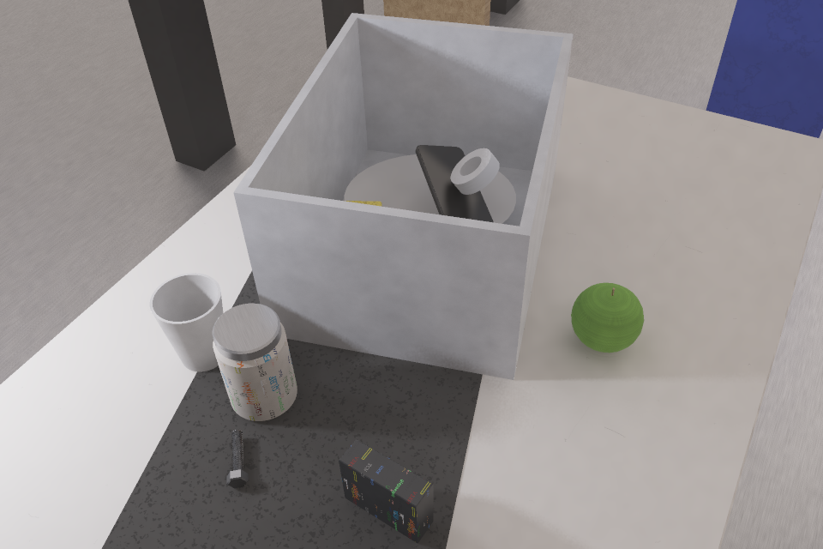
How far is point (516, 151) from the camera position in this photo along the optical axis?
44.27 inches

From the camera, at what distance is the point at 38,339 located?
2.033 meters

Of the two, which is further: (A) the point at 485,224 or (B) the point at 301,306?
(B) the point at 301,306

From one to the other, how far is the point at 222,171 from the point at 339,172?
1.571 m

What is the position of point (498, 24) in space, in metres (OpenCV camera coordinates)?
(0.365, -1.048, 3.214)

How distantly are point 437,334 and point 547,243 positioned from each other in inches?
10.41

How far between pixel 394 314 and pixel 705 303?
1.304 feet

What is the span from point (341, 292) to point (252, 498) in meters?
0.232

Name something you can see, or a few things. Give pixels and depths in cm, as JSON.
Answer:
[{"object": "box", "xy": [387, 491], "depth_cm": 70.0}, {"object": "cup", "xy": [187, 305], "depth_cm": 89.2}]

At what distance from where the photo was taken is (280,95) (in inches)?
112.65

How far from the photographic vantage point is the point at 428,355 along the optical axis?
0.879 meters

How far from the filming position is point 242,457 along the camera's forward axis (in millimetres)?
796

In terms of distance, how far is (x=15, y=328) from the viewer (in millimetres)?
2063

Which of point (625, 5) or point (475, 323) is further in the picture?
point (625, 5)

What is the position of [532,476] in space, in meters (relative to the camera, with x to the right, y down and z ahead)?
(0.124, 0.207, 0.785)

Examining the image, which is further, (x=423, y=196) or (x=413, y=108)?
(x=413, y=108)

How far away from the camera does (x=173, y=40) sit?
2219 mm

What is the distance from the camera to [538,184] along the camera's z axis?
2.528 ft
